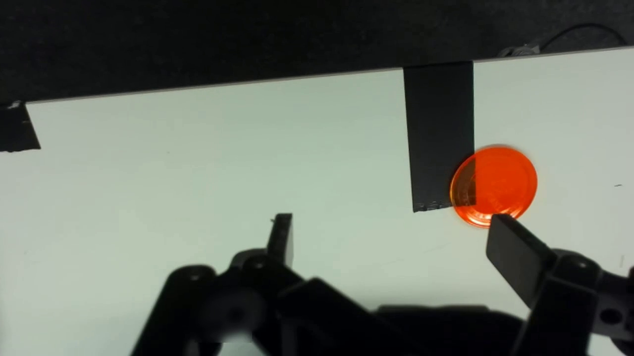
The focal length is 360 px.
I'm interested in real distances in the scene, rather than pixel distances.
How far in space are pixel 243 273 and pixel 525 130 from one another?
0.254 m

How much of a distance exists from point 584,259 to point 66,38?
4.013 feet

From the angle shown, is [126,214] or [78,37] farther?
[78,37]

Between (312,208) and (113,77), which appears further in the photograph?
(113,77)

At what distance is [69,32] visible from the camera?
0.975 m

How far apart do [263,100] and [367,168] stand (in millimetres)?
94

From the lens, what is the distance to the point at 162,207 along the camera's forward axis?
285 mm

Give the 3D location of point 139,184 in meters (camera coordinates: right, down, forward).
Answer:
(-0.137, 0.004, 0.279)

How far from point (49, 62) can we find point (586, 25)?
147.0cm

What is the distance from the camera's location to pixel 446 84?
26.5 centimetres

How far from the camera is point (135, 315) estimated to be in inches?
12.39

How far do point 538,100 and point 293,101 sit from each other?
182mm

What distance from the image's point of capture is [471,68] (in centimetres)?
26.2

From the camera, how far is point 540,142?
281mm

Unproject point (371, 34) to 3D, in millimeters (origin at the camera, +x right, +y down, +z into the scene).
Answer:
(143, -393, 989)

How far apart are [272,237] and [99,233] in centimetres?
22.3

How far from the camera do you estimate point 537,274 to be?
124mm

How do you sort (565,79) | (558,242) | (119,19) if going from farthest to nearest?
(119,19) > (558,242) > (565,79)

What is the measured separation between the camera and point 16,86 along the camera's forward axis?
101.7 cm

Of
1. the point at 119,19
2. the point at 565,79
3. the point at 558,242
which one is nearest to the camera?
the point at 565,79

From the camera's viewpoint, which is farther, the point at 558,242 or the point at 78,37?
the point at 78,37

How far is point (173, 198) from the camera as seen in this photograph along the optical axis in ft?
0.930

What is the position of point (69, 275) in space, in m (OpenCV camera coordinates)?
(-0.206, 0.080, 0.301)
